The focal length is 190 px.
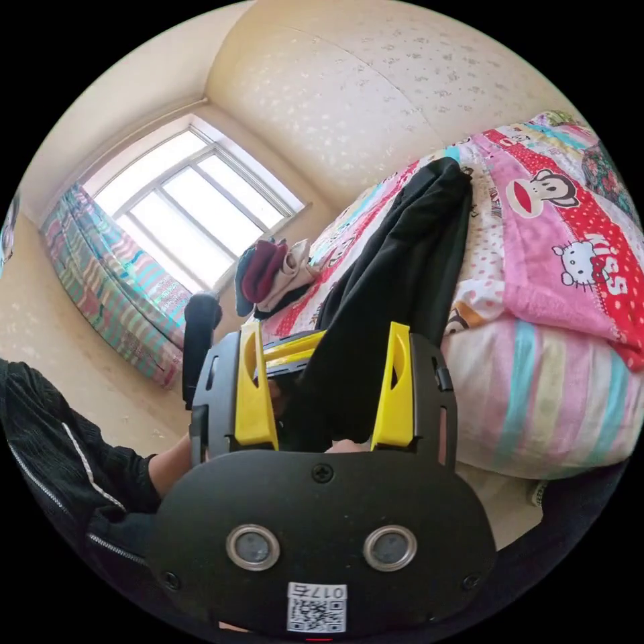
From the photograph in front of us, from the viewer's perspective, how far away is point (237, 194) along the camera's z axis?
180.1cm

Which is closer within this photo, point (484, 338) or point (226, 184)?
point (484, 338)

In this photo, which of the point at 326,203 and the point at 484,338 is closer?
the point at 484,338

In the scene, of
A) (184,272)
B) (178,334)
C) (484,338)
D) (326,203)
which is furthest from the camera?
(326,203)

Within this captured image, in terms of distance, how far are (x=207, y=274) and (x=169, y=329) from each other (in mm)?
782

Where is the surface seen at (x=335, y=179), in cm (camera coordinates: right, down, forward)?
(15.2, -170.7, 178.7)

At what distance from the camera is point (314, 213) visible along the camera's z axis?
6.623 feet

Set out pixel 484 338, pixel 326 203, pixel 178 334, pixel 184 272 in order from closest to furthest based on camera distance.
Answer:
1. pixel 484 338
2. pixel 178 334
3. pixel 184 272
4. pixel 326 203

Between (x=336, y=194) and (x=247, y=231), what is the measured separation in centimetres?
116.3

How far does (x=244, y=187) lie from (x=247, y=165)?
0.307 m

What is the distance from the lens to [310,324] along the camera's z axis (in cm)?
50.3

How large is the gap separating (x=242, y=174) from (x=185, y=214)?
0.892 meters

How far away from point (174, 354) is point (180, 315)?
332mm

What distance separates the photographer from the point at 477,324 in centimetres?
16.3

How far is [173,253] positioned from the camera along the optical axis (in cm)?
145.4

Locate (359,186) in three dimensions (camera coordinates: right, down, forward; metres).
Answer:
(0.414, -1.555, 1.730)

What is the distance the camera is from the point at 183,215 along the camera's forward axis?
1460 millimetres

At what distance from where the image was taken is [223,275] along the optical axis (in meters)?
1.713

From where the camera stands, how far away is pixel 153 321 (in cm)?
105.7

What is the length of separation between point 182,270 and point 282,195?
1.457m

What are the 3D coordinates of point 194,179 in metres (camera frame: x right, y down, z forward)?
(-1.506, -1.736, 1.489)

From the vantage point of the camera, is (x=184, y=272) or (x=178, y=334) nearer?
(x=178, y=334)

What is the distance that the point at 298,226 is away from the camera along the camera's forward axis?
192.2 centimetres
